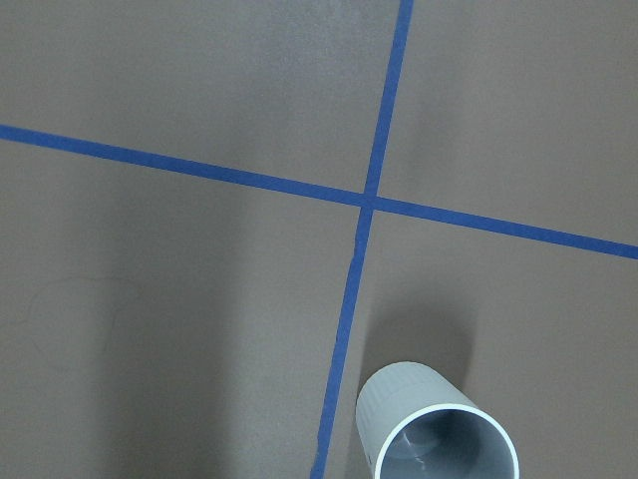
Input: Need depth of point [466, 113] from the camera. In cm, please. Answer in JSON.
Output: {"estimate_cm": 33.8}
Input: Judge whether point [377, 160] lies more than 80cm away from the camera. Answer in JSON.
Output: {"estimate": false}
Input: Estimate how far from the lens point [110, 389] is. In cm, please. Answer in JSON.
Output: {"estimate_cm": 32.9}
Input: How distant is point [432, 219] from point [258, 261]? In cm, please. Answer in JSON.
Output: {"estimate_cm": 13.1}
